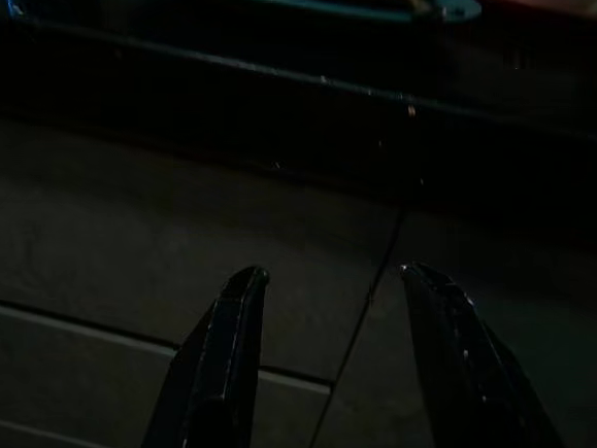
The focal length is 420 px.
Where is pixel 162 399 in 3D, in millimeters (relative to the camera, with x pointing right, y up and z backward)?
(-22, -29, -69)

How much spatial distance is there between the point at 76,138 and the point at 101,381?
0.246 metres

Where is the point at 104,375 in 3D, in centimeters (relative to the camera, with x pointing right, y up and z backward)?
(-16.8, -13.1, -36.6)

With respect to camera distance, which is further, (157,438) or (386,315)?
(386,315)

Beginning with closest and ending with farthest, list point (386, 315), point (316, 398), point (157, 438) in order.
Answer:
point (157, 438), point (386, 315), point (316, 398)

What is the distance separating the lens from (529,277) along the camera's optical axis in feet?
0.733

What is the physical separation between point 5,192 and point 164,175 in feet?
0.357

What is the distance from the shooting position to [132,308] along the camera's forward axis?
302 mm

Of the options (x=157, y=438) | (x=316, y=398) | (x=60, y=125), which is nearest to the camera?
(x=157, y=438)

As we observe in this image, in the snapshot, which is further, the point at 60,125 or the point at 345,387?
the point at 345,387

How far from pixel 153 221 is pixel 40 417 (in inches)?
13.17

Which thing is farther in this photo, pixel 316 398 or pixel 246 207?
pixel 316 398

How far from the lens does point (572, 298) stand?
8.96 inches

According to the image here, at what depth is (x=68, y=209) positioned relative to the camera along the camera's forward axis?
0.832 ft

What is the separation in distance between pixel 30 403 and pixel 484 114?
484 millimetres

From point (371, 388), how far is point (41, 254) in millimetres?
251

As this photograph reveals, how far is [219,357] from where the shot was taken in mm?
74

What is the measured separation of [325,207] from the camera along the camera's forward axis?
0.716 feet

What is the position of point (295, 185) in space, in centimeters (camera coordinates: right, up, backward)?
(-0.1, 2.0, -21.2)

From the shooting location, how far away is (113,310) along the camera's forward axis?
308mm

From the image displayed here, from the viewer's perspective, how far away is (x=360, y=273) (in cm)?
24.5

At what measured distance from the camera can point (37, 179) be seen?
0.243m

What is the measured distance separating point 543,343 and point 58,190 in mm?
306
